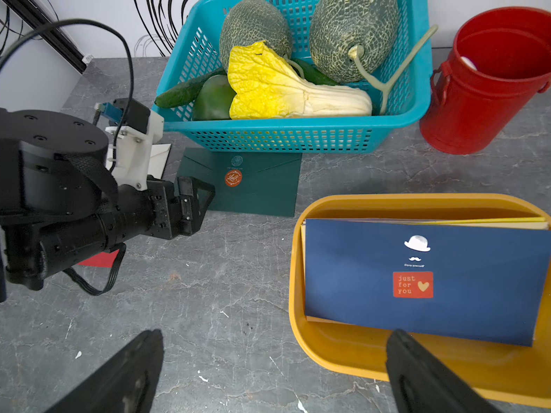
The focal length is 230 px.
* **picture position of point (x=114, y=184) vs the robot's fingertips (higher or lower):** Higher.
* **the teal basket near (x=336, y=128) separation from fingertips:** 22.2 centimetres.
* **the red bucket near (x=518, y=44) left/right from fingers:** Right: 26.9 centimetres.
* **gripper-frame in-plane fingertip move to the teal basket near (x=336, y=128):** Right: 6.8 centimetres / up: 4.6 centimetres.
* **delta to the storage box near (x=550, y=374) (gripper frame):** Right: 23.8 centimetres / down: 12.1 centimetres / forward: 6.0 centimetres.
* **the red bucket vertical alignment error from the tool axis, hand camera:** Up: 12.4 centimetres.
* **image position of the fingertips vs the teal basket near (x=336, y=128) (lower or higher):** Lower.
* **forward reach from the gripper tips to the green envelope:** 29.7 centimetres.
